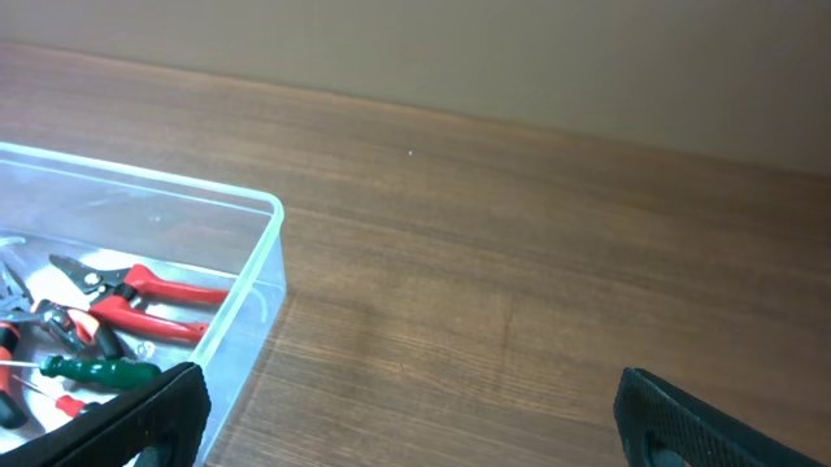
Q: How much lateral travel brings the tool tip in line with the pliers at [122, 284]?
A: I'd say 23.5 cm to the left.
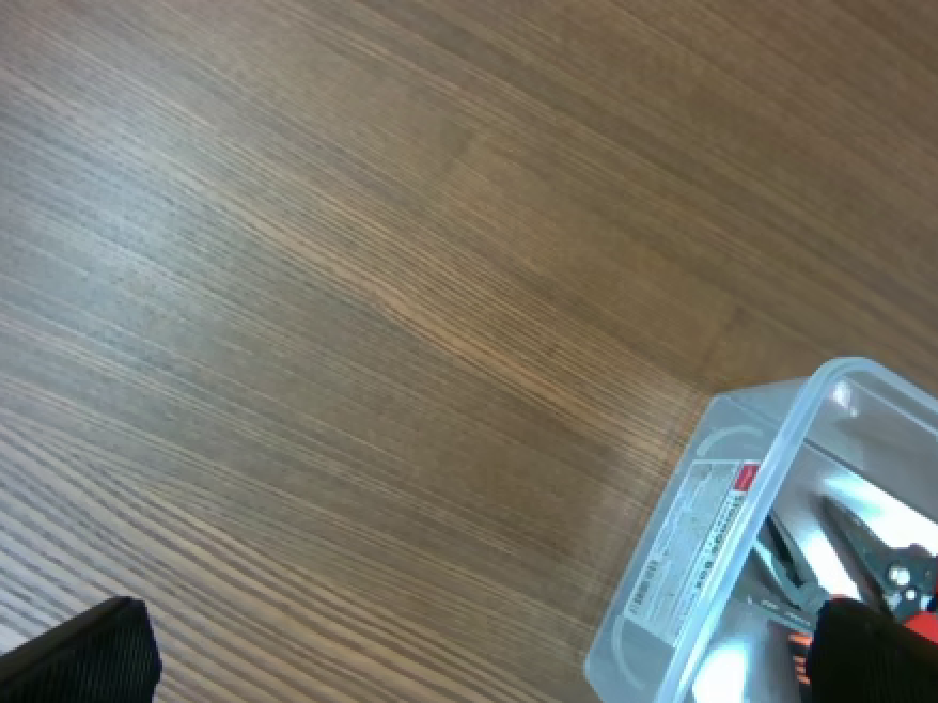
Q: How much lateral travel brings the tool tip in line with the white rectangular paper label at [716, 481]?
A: I'd say 9.7 cm to the right.
